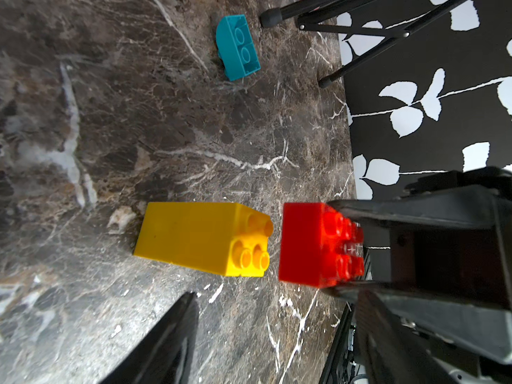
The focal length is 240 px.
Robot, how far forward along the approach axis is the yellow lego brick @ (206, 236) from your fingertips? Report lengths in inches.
Approx. 1.1 in.
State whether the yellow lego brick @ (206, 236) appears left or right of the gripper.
Left.
